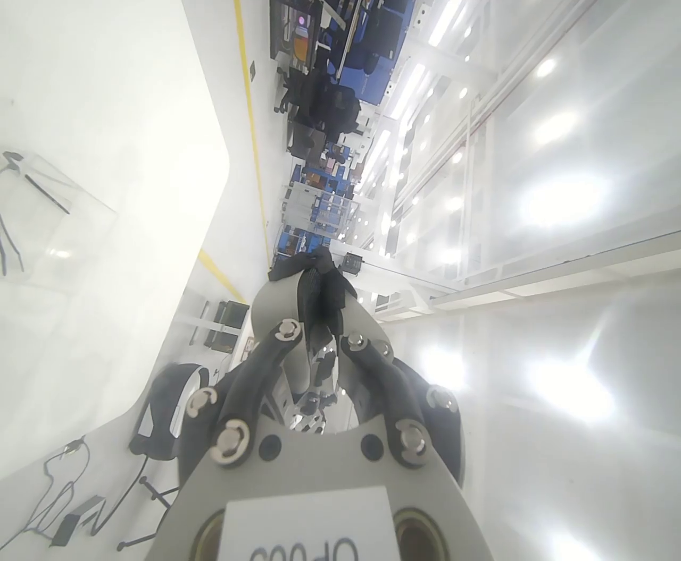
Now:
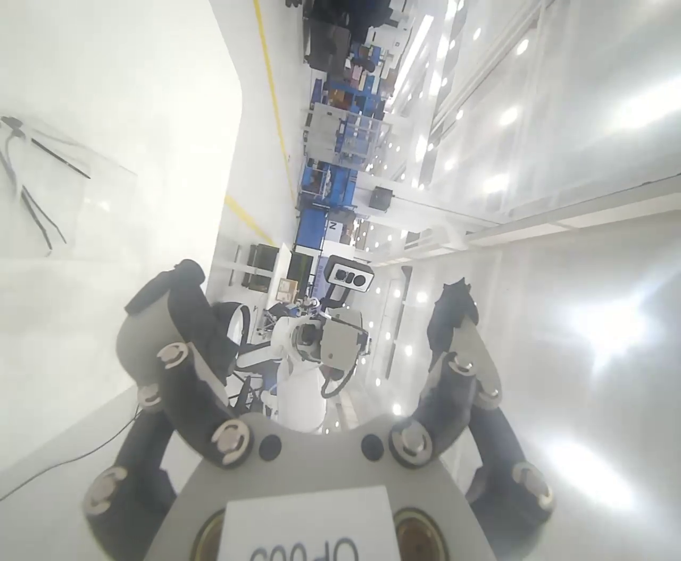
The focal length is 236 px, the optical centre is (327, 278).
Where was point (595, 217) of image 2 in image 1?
[534, 287]
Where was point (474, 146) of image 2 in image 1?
[429, 225]
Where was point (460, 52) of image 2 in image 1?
[412, 157]
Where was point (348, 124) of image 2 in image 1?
[323, 200]
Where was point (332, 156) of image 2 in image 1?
[307, 224]
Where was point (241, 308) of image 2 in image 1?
[200, 371]
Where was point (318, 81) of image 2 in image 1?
[298, 165]
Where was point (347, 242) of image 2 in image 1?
hidden
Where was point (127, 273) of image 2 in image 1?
[80, 311]
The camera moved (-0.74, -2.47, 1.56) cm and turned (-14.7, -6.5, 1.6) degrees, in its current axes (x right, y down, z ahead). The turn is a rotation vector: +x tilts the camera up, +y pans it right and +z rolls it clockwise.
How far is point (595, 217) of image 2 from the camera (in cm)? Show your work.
In image 1: (534, 287)
Lens distortion: small
With the camera's turn undone = (534, 287) rotated by (14.7, 6.5, -1.6) degrees = (593, 216)
Disparity in x = 593 − 595 = -2 px, too small to triangulate
Depth ≈ 352.2 cm
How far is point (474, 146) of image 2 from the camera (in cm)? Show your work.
In image 1: (429, 225)
Lens distortion: small
With the camera's turn undone = (429, 225) rotated by (14.7, 6.5, -1.6) degrees = (473, 146)
Disparity in x = 473 − 474 = -1 px, too small to triangulate
Depth ≈ 520.1 cm
